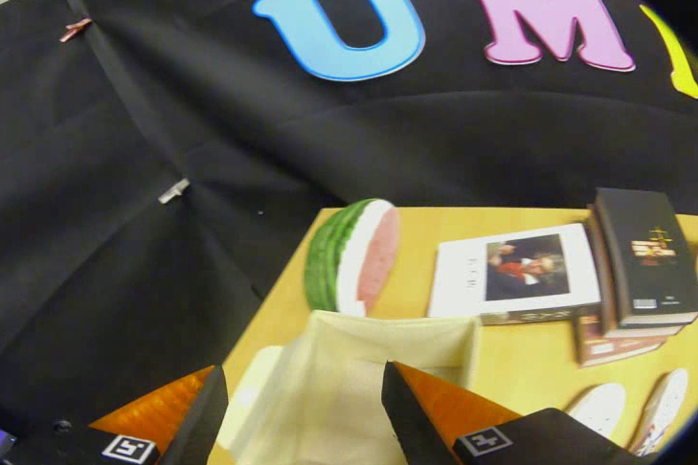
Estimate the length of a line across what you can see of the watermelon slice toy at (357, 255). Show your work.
Physical size: about 15.8 cm
Opposite edges: (310, 245), (392, 264)
Size in pixels = sqrt((392 - 310)^2 + (264 - 245)^2) = 84 px
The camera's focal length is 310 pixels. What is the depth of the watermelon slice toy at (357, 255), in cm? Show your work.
Distance = focal length * physical size / size in pixels = 310 * 15.8 / 84 = 58.3 cm
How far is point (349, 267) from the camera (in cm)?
53.2
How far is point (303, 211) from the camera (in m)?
1.014
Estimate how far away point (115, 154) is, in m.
0.846
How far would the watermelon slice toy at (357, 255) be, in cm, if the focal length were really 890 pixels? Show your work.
Distance = focal length * physical size / size in pixels = 890 * 15.8 / 84 = 167.4 cm
